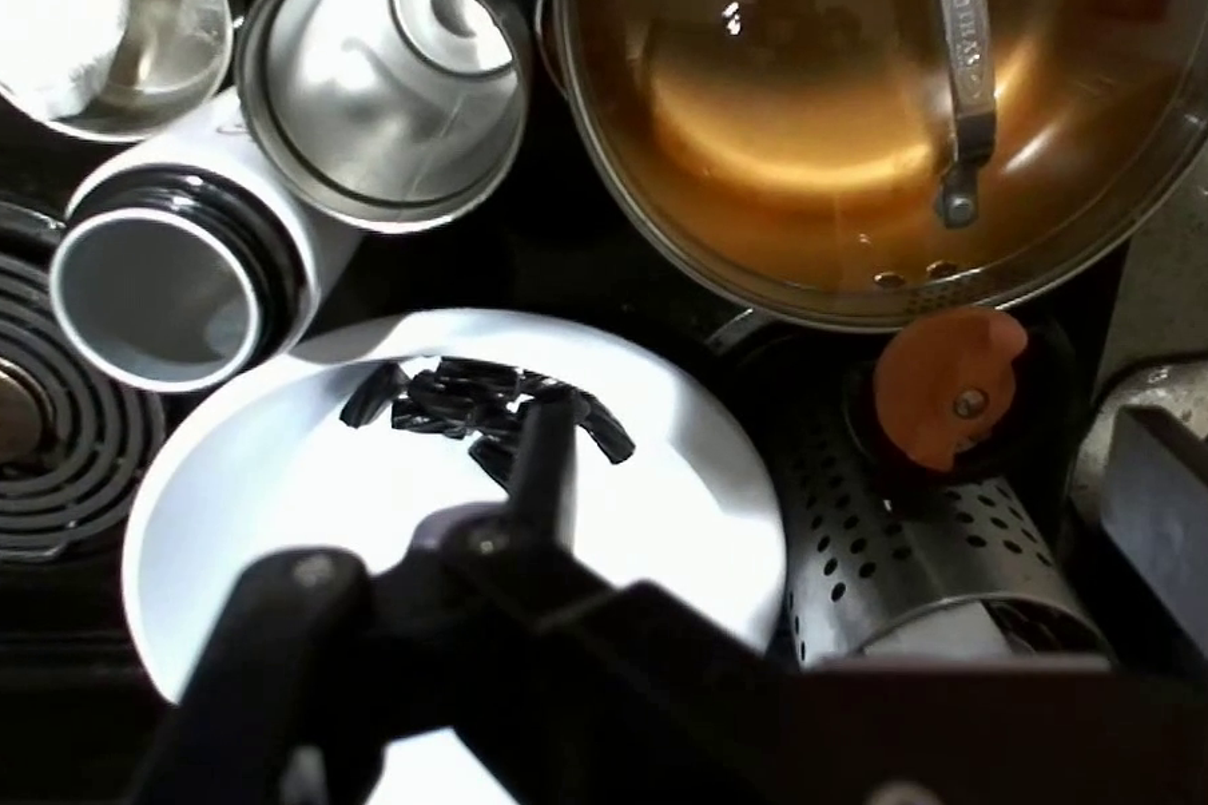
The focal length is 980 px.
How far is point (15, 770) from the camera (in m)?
0.597
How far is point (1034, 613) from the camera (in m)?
0.361
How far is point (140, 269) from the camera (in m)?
0.265
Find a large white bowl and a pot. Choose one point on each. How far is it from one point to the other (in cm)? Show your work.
Large white bowl: pixel (270, 480), depth ≈ 49.6 cm
Pot: pixel (906, 56), depth ≈ 43.8 cm
Offset across the image ≈ 36.5 cm
Depth offset = 49.6 − 43.8 = 5.8 cm
Distance = √(offset across the image² + depth offset²) = √(36.5² + 5.8²) = 37.0 cm
